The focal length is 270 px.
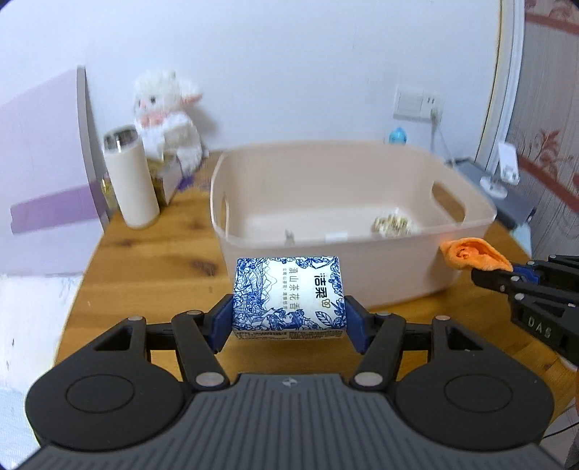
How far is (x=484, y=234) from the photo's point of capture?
0.732 feet

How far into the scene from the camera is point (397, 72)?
56.9 cm

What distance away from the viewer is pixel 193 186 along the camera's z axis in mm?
490

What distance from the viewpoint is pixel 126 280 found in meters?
0.303

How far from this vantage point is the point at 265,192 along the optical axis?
1.227 feet

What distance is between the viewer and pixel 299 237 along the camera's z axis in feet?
1.209

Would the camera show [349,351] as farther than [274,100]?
No

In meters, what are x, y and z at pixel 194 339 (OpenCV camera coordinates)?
(-0.032, 0.034, 0.080)

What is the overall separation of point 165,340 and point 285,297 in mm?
70

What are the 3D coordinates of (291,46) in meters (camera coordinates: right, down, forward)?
(0.004, -0.426, 0.500)

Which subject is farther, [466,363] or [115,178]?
[115,178]

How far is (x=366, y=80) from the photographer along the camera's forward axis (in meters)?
0.576

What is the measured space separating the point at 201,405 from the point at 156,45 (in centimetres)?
65.9

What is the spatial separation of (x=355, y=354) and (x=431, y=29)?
2.549 feet

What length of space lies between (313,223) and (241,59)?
41.4cm

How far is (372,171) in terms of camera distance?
1.247 ft

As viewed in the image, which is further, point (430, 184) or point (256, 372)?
point (430, 184)

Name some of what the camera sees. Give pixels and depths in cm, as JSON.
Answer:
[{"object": "white tumbler", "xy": [130, 177], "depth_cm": 33.6}, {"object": "blue-and-white tissue pack", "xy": [288, 295], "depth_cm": 14.3}, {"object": "white plush toy", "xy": [167, 119], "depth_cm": 45.0}, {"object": "cloth", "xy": [474, 255], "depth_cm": 18.6}, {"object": "wooden table", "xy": [145, 275], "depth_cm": 31.2}, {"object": "beige plastic bin", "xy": [362, 268], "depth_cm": 21.3}]
